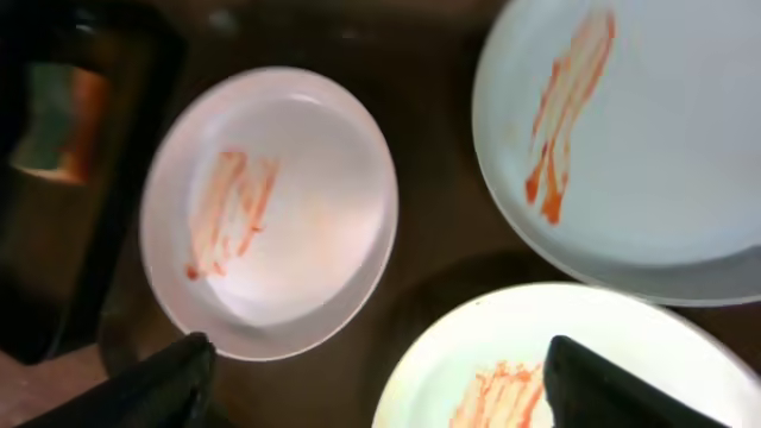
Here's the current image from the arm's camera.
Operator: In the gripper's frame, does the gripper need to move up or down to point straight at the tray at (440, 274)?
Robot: down
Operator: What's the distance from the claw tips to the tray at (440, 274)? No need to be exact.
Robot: 14 centimetres
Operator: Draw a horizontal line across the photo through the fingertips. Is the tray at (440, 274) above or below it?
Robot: above
